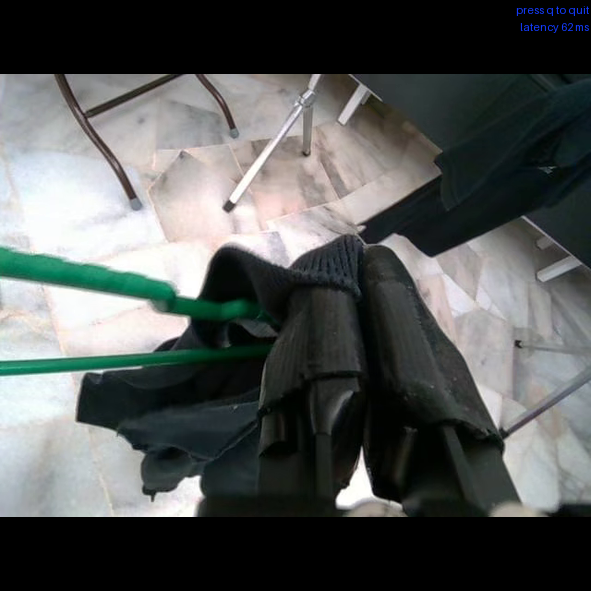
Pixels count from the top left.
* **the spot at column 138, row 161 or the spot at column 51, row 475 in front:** the spot at column 51, row 475
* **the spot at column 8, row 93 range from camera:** 917 millimeters
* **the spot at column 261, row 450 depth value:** 73 millimeters
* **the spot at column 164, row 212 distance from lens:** 937 millimeters
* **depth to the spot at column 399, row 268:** 81 millimeters
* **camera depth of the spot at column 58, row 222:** 820 millimeters
